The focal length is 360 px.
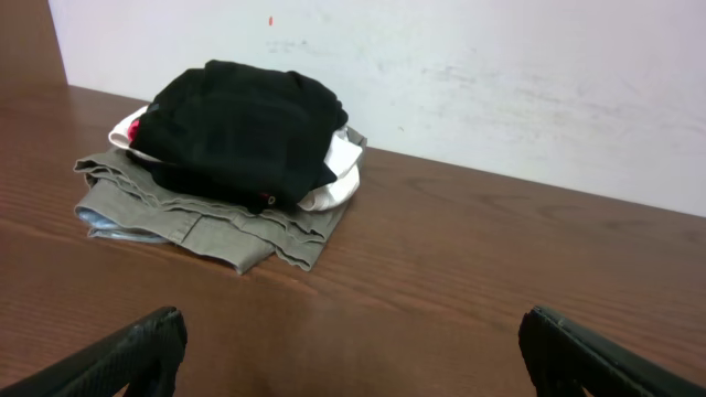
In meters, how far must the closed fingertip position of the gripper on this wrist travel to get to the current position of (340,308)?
0.224

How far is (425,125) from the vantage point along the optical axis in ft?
1.905

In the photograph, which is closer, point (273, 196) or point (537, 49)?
point (273, 196)

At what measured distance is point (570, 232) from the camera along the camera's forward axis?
0.492m

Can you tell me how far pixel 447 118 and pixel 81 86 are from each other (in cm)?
62.6

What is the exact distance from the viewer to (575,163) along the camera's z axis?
58.8cm

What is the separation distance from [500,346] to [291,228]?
215mm

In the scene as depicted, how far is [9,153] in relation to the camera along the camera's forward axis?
0.413m

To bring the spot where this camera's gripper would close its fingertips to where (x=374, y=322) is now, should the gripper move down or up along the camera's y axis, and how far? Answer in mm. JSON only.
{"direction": "down", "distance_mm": 70}

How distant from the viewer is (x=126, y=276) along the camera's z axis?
29.7cm

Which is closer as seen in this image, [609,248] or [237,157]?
[237,157]

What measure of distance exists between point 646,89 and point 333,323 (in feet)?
1.855

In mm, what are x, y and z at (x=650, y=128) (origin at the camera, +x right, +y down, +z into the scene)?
(453, -110, 547)

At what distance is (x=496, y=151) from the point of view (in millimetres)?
592

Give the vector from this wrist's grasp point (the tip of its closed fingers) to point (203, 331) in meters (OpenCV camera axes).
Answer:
(-0.114, 0.065, 0.173)

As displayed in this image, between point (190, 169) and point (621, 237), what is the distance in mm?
563

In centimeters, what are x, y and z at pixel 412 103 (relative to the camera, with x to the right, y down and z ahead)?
(8.7, -15.2, 56.5)

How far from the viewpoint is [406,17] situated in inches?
19.92

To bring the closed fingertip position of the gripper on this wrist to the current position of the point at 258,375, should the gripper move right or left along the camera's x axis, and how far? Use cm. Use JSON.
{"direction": "left", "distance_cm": 6.7}

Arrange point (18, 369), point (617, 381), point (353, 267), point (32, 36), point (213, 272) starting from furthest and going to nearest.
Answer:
1. point (32, 36)
2. point (353, 267)
3. point (213, 272)
4. point (18, 369)
5. point (617, 381)

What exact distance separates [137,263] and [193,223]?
0.186 feet

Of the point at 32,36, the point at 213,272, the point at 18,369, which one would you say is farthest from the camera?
the point at 32,36

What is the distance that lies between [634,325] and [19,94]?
0.877 metres

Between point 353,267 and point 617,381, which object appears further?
point 353,267

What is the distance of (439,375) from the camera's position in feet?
0.893

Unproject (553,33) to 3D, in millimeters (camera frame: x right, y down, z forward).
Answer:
(275, -233, 498)

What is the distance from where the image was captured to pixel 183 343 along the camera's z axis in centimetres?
9.6
